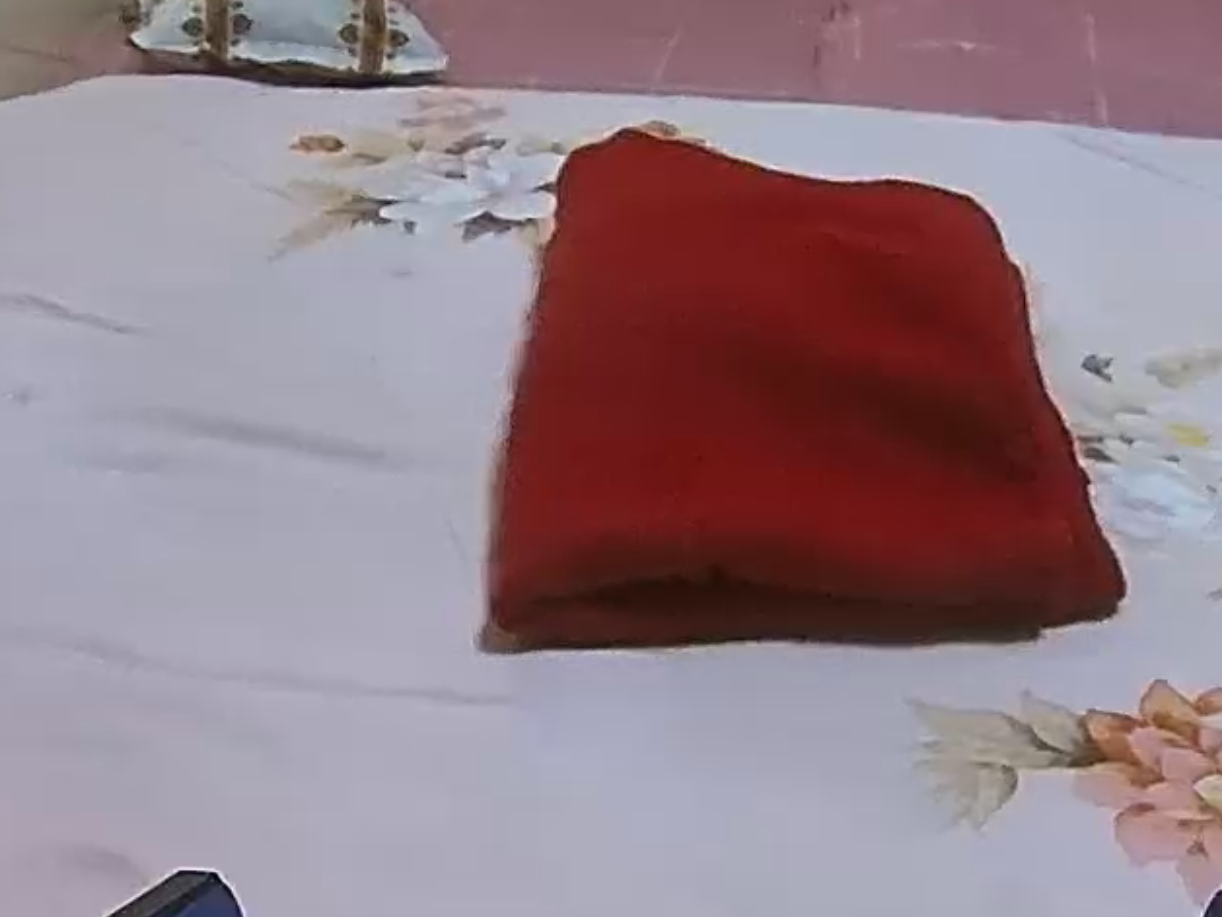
Toward the red garment at <783, 417>, the pink cover at <1020, 12> must move in the image in this vertical direction: down.
The side of the image the red garment at <783, 417> must move toward to reach the pink cover at <1020, 12> is the right.
With the pink cover at <1020, 12> as reference, camera depth of the red garment at <783, 417>: closer.
